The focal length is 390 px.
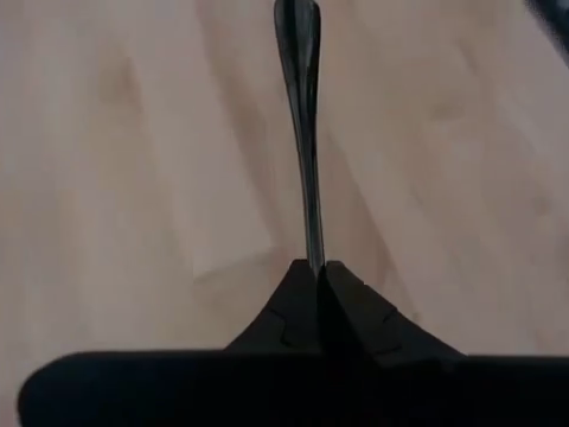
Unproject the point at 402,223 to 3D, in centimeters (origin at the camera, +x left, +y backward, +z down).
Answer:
(-5.7, -18.6, 0.5)

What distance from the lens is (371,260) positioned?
0.590ft

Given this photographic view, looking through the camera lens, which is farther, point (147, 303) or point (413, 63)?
point (413, 63)

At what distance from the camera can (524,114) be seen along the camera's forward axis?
206 mm

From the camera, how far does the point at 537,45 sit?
22.0 centimetres

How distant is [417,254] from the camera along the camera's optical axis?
18.1 centimetres

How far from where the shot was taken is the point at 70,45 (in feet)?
0.694

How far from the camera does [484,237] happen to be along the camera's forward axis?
18.5 centimetres

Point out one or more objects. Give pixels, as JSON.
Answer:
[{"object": "plain dark grey metal fork", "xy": [302, 131]}]

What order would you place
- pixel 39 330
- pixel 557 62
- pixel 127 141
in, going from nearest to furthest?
pixel 39 330 → pixel 127 141 → pixel 557 62

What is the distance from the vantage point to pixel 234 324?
0.170 meters

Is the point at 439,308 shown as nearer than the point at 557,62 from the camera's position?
Yes

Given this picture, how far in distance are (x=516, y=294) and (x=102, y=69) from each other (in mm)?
239

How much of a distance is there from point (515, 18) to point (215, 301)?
0.236m

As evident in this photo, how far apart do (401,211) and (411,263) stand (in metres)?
0.026

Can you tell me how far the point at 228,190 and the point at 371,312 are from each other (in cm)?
12.7

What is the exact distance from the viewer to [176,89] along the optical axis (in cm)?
20.5

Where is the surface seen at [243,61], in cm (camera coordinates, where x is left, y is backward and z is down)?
(2.2, -21.1, -8.4)
